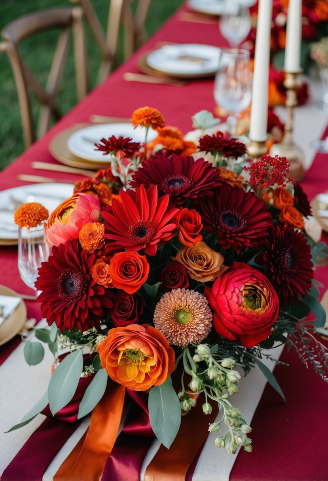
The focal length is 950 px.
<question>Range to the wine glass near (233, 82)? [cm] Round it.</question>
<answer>208 centimetres</answer>
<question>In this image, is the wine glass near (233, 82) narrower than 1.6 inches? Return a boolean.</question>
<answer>False</answer>
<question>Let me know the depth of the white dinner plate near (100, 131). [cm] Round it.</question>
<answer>213 centimetres</answer>
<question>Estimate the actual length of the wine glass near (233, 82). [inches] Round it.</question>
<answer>7 inches</answer>
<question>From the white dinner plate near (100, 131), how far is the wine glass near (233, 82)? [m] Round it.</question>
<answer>0.32 metres</answer>
